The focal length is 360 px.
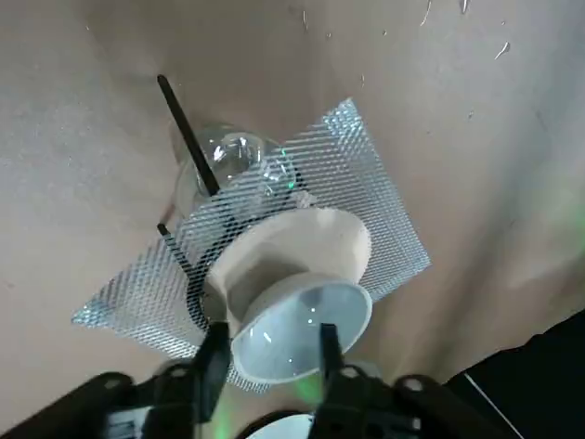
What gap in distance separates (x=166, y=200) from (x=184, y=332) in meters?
0.131

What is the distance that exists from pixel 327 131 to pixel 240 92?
13.7 centimetres

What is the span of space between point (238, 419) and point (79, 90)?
1.551ft

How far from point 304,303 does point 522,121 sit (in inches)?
14.12

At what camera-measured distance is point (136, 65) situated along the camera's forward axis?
0.208 m

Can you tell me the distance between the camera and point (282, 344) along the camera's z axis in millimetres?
157

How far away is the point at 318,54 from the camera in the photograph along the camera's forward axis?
0.248 m

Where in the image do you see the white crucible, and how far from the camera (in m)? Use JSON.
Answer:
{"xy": [293, 303], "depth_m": 0.147}

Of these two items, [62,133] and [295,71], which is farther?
[295,71]

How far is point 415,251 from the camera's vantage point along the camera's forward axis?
191 mm

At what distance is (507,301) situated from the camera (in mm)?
674

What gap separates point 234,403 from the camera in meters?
0.476

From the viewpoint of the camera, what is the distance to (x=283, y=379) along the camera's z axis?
16.6 centimetres

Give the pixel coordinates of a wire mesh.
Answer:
(368,182)

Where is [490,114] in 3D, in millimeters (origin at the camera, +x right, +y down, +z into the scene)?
(195, -103, 352)

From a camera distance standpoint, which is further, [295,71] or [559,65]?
[559,65]

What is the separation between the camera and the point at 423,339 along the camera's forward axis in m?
0.614

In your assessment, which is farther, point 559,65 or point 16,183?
point 559,65

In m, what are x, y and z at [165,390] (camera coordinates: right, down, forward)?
(-0.035, 0.047, 0.097)
